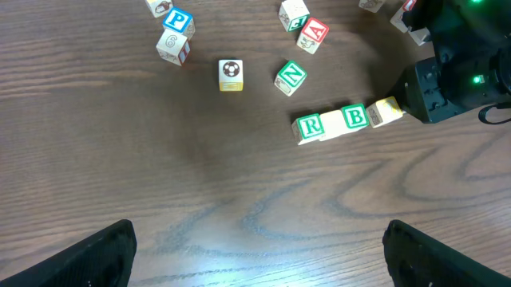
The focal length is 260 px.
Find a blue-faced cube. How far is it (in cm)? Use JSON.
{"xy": [178, 22], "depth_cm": 32.9}
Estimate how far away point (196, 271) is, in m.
0.30
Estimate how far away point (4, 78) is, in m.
0.33
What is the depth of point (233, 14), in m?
0.37
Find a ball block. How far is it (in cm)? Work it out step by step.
Position in the image: (384, 112)
Opposite edges: (378, 100), (388, 123)
Apparent span = sqrt((388 - 378)^2 + (123 - 100)^2) = 25 px
Actual span: about 3.2 cm
Distance from the camera = focal length * actual span / apparent span = 260 * 3.2 / 25 = 33.3 cm
